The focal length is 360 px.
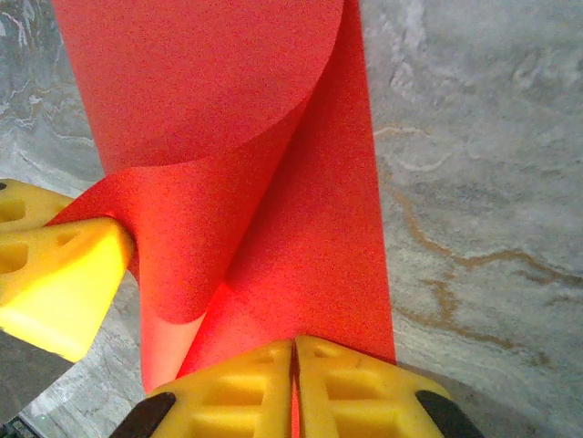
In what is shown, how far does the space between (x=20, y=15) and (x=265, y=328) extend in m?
0.139

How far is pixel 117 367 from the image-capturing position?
6.83 inches

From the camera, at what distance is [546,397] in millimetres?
62

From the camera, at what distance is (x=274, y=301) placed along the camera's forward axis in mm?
92

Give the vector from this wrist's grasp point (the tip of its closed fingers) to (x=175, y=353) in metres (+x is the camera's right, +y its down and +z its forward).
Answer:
(-0.039, 0.008, 0.022)

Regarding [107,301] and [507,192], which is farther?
[107,301]

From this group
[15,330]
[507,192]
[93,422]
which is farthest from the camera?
[93,422]

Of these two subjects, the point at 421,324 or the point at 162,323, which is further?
the point at 162,323

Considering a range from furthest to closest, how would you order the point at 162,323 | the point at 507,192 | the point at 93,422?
the point at 93,422, the point at 162,323, the point at 507,192

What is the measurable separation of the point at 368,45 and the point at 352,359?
0.203 feet

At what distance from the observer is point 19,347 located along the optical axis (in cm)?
9.1

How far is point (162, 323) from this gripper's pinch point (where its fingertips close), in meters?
0.042

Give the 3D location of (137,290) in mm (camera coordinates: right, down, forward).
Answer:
(-60, 28, 138)

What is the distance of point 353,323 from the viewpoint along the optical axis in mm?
80

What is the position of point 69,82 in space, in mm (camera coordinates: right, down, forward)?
(-77, -47, 121)

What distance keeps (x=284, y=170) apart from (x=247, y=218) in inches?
0.66

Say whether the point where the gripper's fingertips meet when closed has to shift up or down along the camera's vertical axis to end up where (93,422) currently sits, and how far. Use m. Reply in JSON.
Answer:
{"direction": "down", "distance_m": 0.095}

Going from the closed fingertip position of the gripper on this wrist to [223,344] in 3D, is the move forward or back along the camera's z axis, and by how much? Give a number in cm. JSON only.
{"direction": "forward", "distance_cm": 1.8}

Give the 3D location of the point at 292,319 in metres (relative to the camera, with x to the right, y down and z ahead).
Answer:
(0.000, 0.026, 0.091)

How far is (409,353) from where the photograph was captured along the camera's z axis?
0.246 feet

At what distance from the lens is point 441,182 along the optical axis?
61 mm

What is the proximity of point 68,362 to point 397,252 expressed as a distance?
102 mm

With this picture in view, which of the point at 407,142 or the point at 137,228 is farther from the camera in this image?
the point at 137,228

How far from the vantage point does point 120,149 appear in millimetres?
113

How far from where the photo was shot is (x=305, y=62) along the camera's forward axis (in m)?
0.068
